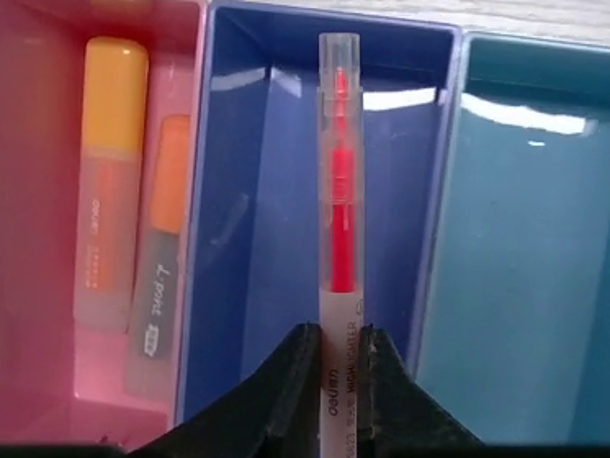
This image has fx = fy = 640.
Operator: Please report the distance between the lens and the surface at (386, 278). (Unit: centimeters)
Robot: I'd estimate 26.2 centimetres.
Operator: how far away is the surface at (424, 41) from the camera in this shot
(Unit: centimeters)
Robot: 19.9 centimetres from the camera.
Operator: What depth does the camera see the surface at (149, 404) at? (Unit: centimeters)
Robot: It's about 28.1 centimetres away.
